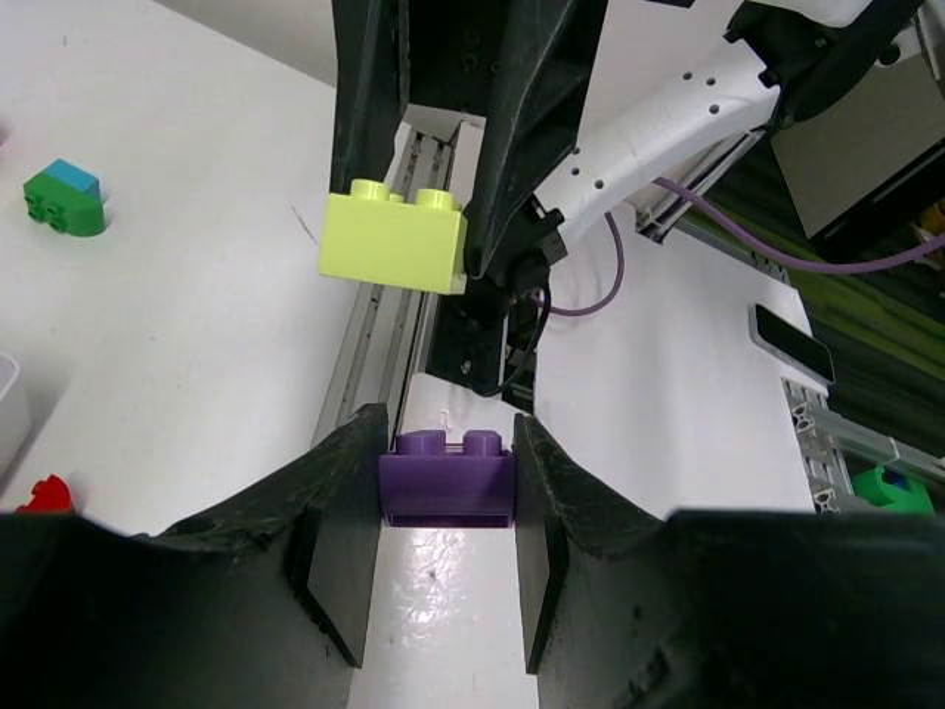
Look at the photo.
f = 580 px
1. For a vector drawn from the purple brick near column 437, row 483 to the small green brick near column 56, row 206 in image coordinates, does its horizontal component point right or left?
left
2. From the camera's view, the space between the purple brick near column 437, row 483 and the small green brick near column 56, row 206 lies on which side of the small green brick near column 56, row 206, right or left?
right
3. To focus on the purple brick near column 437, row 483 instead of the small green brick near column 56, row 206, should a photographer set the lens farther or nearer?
nearer
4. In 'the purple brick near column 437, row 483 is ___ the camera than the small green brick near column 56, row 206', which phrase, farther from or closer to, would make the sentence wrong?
farther from
